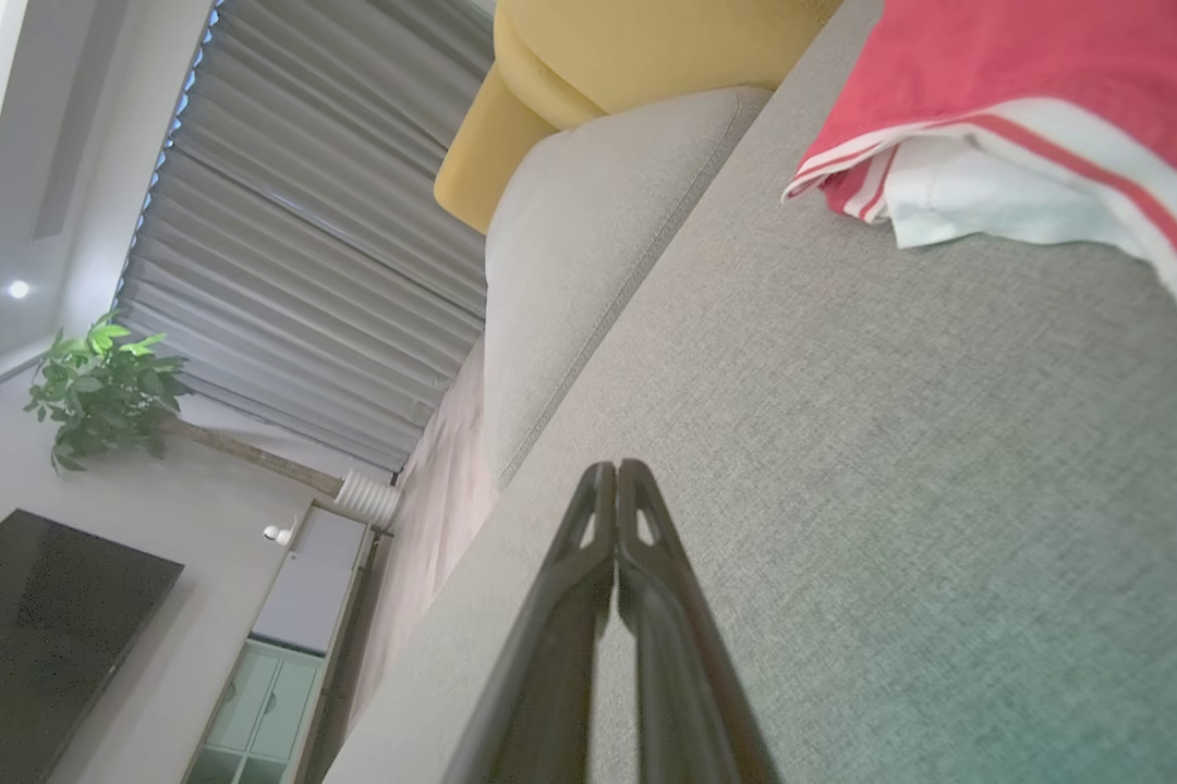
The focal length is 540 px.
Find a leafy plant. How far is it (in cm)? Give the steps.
Position in the image: (105, 399)
Opposite edges: (71, 469), (134, 336)
Size in pixels = sqrt((134 - 71)**2 + (469 - 336)**2) = 147 px
Physical size ~ 76.6 cm
Distance = focal length * physical size / size in pixels = 540 * 76.6 / 147 = 281.4 cm
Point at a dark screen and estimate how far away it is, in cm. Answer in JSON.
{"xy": [22, 642], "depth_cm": 189.6}
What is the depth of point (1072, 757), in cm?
10.0
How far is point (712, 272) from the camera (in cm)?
29.3
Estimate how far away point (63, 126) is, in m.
2.523
